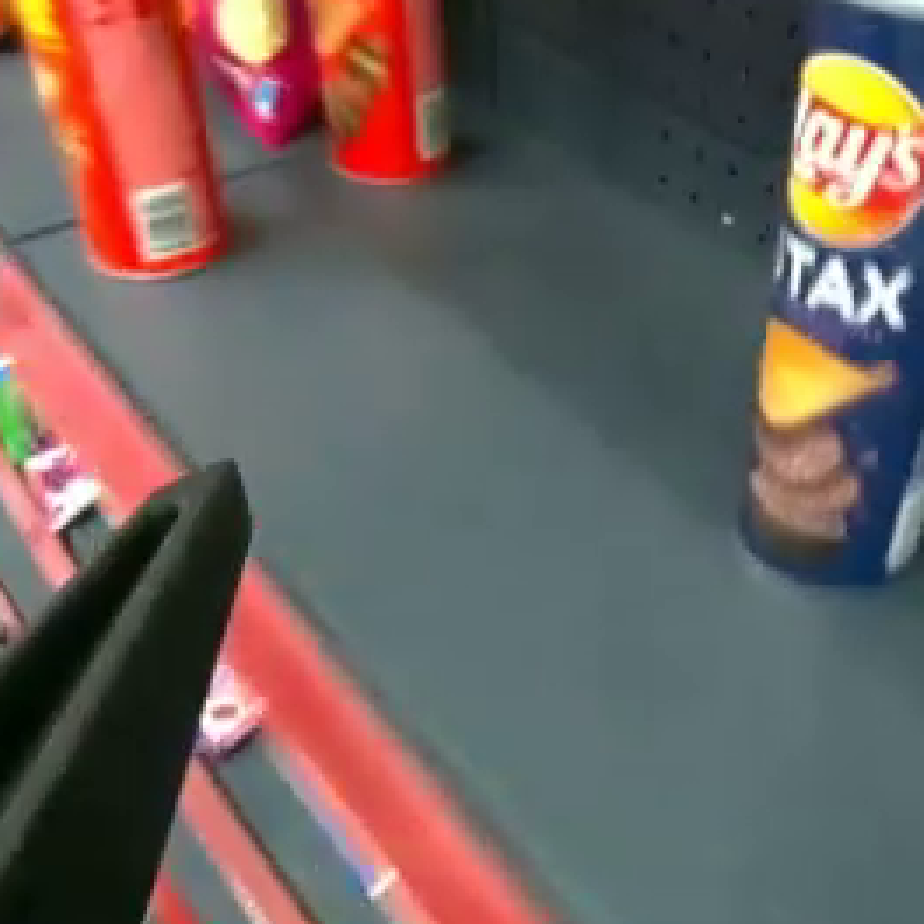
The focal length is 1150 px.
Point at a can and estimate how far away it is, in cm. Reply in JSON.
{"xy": [393, 71], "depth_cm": 56.4}
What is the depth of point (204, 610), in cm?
11.2
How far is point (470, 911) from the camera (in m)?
0.324
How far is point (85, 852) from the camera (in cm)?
8.6
